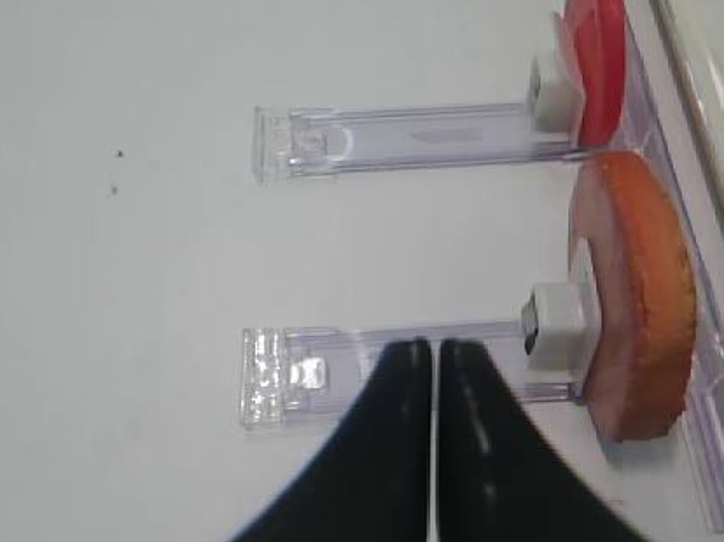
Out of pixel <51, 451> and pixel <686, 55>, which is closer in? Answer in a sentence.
Comparing how far pixel <51, 451> and pixel <686, 55> are from the camera, the nearer is pixel <51, 451>.

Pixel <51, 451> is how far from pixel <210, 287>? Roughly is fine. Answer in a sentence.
Going straight from pixel <210, 287> to pixel <51, 451> covers 8 cm.

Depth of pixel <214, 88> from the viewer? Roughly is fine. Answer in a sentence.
Pixel <214, 88> lies at roughly 43 cm from the camera.

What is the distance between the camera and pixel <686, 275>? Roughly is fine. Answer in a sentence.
In camera coordinates, pixel <686, 275> has a depth of 25 cm.

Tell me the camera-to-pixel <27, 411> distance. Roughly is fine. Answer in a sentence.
The z-distance from the camera to pixel <27, 411> is 36 cm.

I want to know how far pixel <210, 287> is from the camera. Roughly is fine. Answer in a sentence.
The distance between the lens and pixel <210, 287> is 37 cm.

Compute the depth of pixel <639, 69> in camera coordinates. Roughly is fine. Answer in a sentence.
Pixel <639, 69> lies at roughly 39 cm from the camera.

